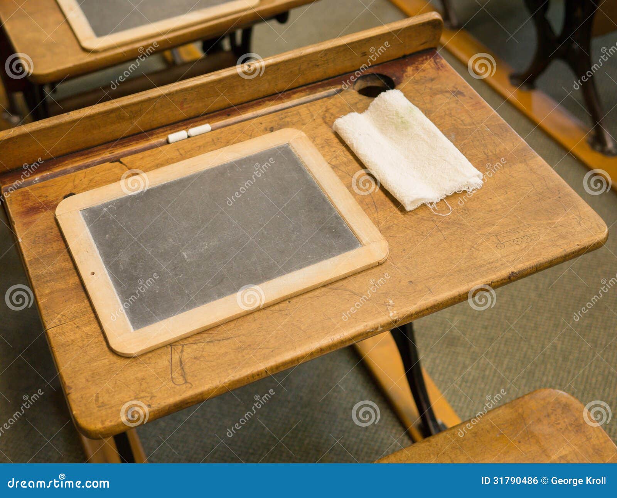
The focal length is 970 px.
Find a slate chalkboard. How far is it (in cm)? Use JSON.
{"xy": [214, 238], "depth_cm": 97.2}
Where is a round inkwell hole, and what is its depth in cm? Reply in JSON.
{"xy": [373, 84], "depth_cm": 113.1}
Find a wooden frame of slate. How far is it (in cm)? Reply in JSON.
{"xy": [233, 301], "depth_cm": 92.8}
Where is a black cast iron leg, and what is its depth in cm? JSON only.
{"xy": [416, 377], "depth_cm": 130.0}
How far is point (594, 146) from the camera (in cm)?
171.0
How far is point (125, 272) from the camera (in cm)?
94.2
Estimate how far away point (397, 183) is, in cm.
101.1
